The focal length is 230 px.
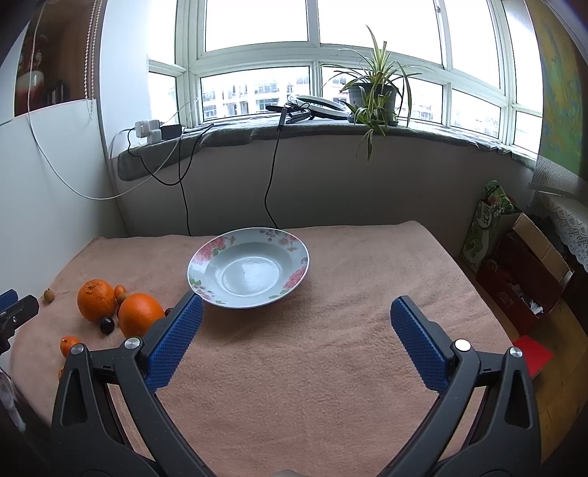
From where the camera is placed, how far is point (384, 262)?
13.67 inches

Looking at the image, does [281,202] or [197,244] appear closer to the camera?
[197,244]

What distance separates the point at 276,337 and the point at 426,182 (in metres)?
0.575

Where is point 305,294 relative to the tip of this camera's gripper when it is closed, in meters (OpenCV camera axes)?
(0.013, 0.049, 0.171)

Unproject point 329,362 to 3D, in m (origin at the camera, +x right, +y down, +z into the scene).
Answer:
(0.035, 0.137, 0.206)

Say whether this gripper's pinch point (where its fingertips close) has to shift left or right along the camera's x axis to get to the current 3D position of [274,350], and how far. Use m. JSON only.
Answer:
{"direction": "left", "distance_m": 0.024}

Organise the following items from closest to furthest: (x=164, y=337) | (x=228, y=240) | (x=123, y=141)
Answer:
(x=164, y=337), (x=228, y=240), (x=123, y=141)

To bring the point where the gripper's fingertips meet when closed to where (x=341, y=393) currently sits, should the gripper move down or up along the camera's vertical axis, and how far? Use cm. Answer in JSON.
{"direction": "down", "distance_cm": 11.9}

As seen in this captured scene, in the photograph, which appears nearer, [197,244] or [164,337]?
[164,337]

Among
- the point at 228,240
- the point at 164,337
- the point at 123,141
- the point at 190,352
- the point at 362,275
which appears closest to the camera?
the point at 164,337

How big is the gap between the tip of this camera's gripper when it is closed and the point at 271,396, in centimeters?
13.3

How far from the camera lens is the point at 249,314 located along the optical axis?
272mm

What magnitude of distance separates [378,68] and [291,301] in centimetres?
62.2

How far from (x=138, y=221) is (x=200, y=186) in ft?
0.856

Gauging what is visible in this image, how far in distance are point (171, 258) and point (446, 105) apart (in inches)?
67.39

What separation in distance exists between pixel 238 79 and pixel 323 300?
129.6cm

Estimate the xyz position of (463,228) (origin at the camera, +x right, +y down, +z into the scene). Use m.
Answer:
(0.603, -0.011, 0.651)

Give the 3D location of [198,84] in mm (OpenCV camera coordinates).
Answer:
(-562, -854, 1016)

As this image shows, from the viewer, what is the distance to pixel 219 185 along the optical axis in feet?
1.756

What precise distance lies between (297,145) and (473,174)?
0.569m

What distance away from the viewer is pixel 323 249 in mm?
389

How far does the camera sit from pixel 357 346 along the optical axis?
22.0 centimetres

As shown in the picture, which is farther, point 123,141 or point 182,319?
point 123,141

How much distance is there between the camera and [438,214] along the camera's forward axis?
0.617 metres

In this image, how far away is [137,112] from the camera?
58.9 centimetres

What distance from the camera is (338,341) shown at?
9.03 inches

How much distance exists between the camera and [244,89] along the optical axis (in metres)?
1.102
